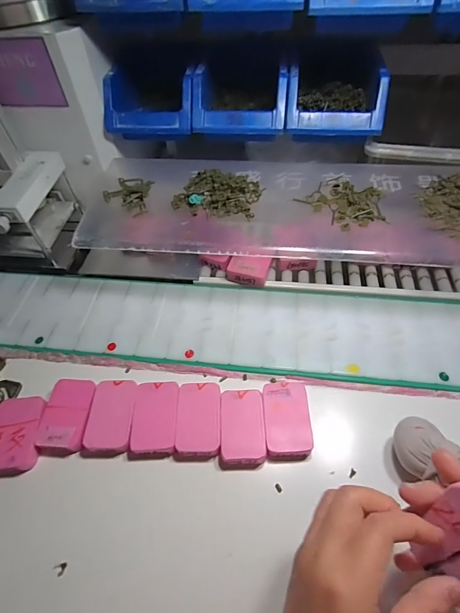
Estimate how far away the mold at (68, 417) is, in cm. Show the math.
Endpoints: (73, 379), (55, 456)
Physical size ~ 8.5 cm
Size in pixels = sqrt((73 - 55)**2 + (456 - 379)**2) = 79 px
Focal length ~ 350 px
Depth = focal length * physical size / size in pixels = 350 * 8.5 / 79 = 37.7 cm
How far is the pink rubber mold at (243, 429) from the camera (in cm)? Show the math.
Endpoints: (243, 390), (243, 469)
Physical size ~ 8.0 cm
Size in pixels = 469 - 390 = 79 px
Depth = focal length * physical size / size in pixels = 350 * 8.0 / 79 = 35.4 cm
